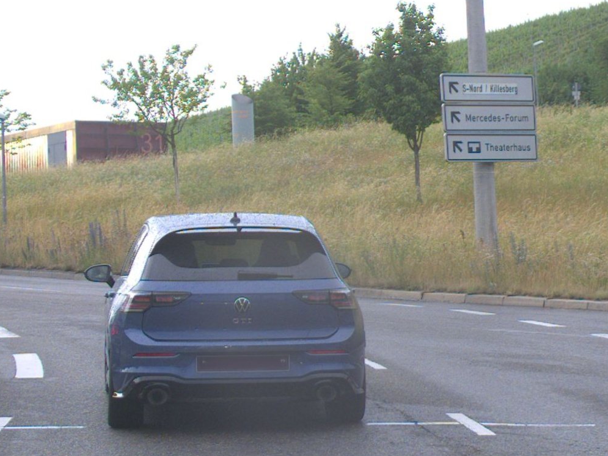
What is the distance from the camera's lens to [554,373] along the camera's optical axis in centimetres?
1872

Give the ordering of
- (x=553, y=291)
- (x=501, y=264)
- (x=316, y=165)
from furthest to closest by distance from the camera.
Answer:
1. (x=316, y=165)
2. (x=501, y=264)
3. (x=553, y=291)

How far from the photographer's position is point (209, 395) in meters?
13.1

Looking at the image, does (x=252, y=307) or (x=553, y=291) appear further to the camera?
(x=553, y=291)

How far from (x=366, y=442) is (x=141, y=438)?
1.46 metres

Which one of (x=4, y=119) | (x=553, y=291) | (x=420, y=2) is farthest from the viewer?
(x=4, y=119)

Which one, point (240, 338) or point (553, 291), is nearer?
point (240, 338)

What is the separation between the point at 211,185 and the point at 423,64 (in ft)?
47.7

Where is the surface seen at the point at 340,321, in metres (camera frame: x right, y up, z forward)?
(0.23, -0.58, 13.24)

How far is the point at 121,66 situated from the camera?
213 ft

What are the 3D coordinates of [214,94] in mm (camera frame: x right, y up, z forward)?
(-2734, 4077, 64507)

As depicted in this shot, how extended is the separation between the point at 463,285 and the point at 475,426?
19.6m

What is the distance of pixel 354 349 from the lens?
1324cm

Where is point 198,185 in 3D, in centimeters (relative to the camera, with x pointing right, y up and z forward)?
(-330, 133, 6582)

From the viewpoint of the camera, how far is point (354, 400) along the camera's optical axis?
1345 centimetres

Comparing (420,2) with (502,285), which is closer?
(502,285)

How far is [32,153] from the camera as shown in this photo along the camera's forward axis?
250 ft

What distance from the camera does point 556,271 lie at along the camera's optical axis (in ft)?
112

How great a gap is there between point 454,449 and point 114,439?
2237 millimetres

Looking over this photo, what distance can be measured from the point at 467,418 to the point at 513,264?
1841 cm

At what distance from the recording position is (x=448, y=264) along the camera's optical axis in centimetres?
3528

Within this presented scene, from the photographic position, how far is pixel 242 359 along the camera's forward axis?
43.2 feet

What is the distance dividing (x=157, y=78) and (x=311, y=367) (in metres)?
52.2
